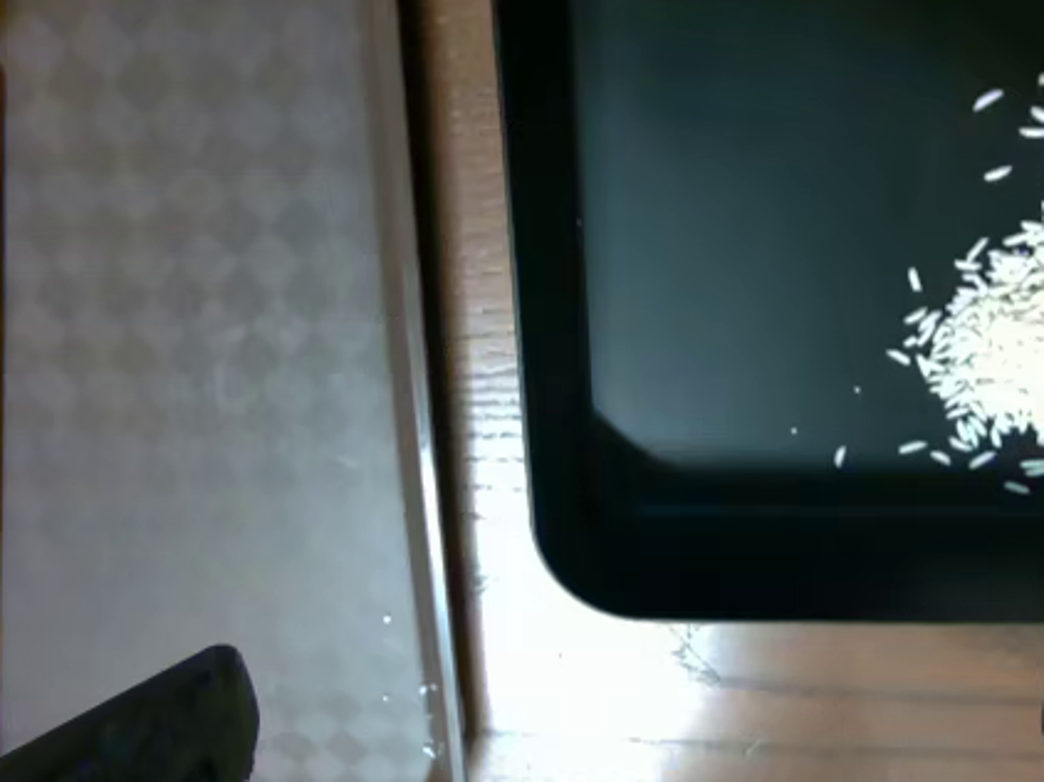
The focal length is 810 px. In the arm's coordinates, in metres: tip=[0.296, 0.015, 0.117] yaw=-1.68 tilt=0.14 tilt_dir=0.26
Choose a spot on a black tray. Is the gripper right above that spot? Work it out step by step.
Black tray: at (753, 149)
Going straight down, the gripper lands at: (659, 408)
Error right in the picture ≈ 0.022 m
Error up in the picture ≈ 0.067 m
Picture right, in the arm's axes = (cos(yaw), sin(yaw)) = (cos(-1.68), sin(-1.68)) = (-0.109, -0.994)
Picture up, in the arm's axes = (-sin(yaw), cos(yaw)) = (0.994, -0.109)
Move = error right × picture right + error up × picture up = 0.022 × (-0.109, -0.994) + 0.067 × (0.994, -0.109) = (0.064, -0.029) m
Goal = tip + move = (0.296, 0.015) + (0.064, -0.029) = (0.360, -0.014) m
Length of the move = √(0.064² + (-0.029)²) = 0.070 m
Lined up (within 0.02 m)? 0.070 ≥ 0.02, so no
